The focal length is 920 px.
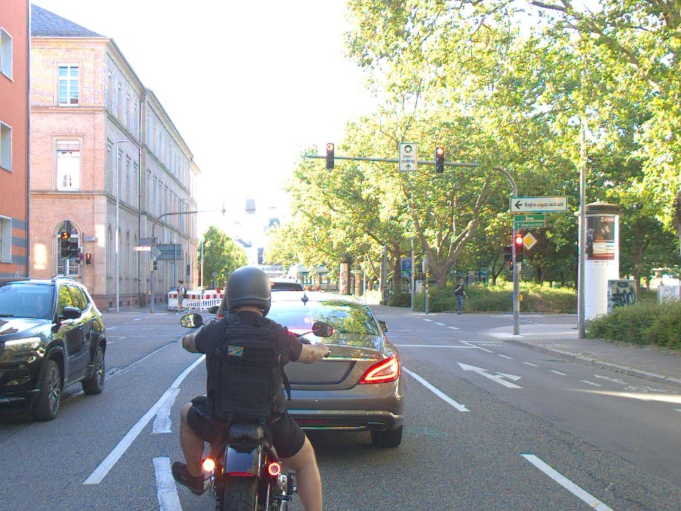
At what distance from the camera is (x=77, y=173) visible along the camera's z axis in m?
48.3

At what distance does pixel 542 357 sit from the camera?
21746 mm

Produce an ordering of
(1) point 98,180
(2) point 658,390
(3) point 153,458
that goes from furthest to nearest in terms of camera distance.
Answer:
1. (1) point 98,180
2. (2) point 658,390
3. (3) point 153,458

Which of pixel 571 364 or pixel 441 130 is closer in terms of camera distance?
pixel 571 364

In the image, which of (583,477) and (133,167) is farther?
(133,167)

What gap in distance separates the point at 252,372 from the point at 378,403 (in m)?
3.24

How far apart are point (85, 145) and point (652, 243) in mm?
34505

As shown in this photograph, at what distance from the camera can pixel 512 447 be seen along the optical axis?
29.4ft

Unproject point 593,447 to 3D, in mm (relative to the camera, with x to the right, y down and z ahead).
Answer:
(2493, 1809, 9240)

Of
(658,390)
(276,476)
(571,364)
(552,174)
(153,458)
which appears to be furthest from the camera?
(552,174)

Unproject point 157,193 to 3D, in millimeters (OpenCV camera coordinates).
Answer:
(-13279, -4308, 66614)

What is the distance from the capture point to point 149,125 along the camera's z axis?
206 feet

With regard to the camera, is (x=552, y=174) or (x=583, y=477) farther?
(x=552, y=174)

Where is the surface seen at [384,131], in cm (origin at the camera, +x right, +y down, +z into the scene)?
(247, -669, 5287)

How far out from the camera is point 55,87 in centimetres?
4768

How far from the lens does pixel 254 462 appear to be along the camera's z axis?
4.40 metres

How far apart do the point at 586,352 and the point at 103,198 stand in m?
31.8

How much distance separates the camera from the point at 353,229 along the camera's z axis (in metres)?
72.8

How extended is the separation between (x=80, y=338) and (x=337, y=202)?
200 ft

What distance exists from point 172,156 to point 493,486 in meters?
71.0

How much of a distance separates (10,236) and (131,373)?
1475 centimetres

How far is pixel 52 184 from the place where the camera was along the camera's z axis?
156ft

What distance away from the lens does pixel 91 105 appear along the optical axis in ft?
157
